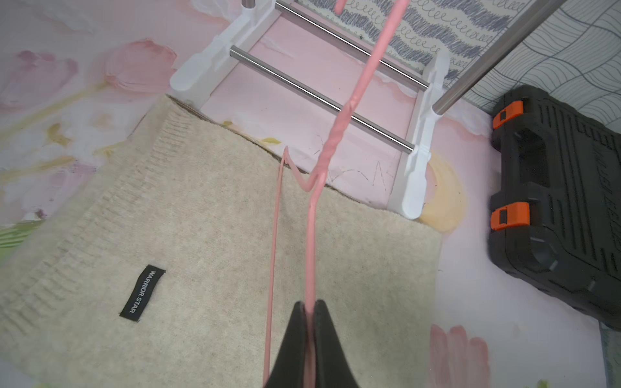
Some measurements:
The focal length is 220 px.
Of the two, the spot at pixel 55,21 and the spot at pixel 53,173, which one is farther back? The spot at pixel 55,21.
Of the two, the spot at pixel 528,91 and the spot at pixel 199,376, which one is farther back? The spot at pixel 528,91.
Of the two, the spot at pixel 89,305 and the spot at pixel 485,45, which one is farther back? The spot at pixel 485,45.
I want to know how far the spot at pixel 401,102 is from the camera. Approximately 45.5 centimetres.
